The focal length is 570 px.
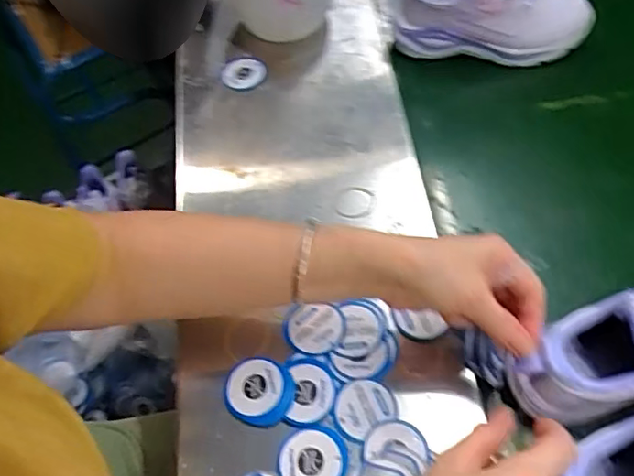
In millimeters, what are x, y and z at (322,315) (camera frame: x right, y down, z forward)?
(4, 64, 478)

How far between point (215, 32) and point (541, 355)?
48.3cm

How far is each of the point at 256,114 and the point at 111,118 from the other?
0.61 m

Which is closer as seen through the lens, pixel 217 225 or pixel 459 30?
pixel 217 225

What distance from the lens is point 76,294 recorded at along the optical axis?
36.4 cm

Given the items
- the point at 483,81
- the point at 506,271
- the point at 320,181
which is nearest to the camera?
the point at 506,271

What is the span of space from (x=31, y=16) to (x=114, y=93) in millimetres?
191

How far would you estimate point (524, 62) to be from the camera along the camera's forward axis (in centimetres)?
62.6

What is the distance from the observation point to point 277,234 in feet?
1.31

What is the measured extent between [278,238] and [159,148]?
0.77m

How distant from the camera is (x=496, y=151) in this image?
58.9 cm

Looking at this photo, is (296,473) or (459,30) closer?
(296,473)

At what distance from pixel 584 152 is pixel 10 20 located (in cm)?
100.4

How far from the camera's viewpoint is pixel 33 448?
0.29 m

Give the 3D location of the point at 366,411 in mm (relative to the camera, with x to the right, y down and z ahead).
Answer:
(38, 133, 439)

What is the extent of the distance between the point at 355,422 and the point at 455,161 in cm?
28.8

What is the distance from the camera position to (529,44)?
0.61 m

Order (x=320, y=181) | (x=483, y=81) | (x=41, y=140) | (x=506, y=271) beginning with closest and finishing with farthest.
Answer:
1. (x=506, y=271)
2. (x=320, y=181)
3. (x=483, y=81)
4. (x=41, y=140)

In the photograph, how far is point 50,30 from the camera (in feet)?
3.47

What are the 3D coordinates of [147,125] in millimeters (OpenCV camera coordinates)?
(-325, -215, 1097)

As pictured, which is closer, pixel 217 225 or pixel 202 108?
pixel 217 225

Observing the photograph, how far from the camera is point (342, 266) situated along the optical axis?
0.39 meters

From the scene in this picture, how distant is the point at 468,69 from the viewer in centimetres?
64.1
